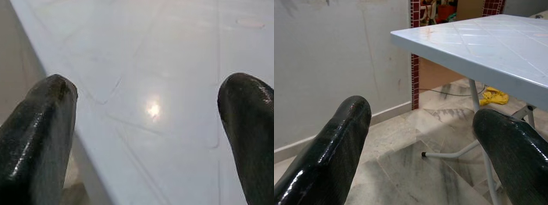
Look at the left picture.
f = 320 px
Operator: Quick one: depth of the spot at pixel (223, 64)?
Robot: 15.9 in.
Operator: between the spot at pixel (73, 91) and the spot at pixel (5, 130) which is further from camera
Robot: The spot at pixel (73, 91).
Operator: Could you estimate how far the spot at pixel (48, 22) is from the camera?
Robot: 20.0 in.
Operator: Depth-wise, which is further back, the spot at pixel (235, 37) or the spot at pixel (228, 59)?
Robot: The spot at pixel (235, 37).
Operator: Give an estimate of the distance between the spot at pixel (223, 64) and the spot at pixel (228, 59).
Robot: 0.7 in.
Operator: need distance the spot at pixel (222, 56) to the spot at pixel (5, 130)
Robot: 15.4 in.
